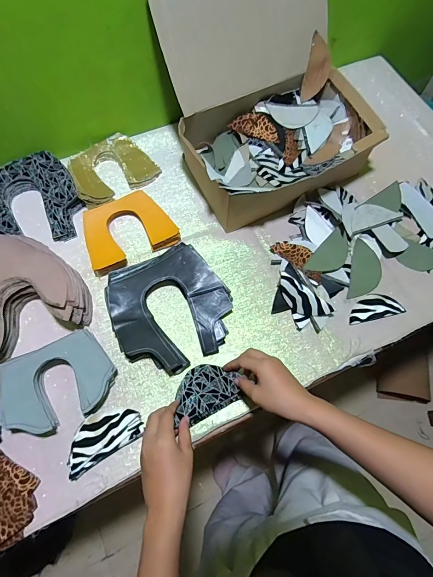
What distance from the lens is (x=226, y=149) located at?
0.634 metres

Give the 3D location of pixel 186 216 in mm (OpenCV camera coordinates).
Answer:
(-57, -137, 612)

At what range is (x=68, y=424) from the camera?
482 mm

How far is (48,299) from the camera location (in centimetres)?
48.5

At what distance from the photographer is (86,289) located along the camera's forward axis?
0.541 meters

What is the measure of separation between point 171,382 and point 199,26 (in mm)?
572

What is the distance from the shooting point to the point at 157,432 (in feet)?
1.296

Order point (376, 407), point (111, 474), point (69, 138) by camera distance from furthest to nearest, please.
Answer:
point (376, 407) > point (69, 138) > point (111, 474)

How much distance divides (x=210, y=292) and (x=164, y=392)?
17.4cm

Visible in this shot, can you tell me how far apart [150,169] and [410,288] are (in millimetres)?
537

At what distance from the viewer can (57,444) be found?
469 millimetres

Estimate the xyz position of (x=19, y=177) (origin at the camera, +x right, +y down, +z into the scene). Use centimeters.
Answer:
(-37.1, -20.9, 60.4)

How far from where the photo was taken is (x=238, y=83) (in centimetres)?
58.7

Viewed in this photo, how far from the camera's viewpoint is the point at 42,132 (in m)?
0.598

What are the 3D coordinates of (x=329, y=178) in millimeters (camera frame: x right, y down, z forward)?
(209, -204, 591)

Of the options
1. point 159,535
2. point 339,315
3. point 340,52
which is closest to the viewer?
point 159,535

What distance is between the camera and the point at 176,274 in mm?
535

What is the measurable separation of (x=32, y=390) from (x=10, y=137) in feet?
1.455

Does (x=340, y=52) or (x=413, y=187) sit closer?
(x=413, y=187)

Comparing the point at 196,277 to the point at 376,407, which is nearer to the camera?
the point at 196,277

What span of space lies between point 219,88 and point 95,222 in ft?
1.071

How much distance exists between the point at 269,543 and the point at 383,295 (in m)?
0.408

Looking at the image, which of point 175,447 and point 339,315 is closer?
point 175,447
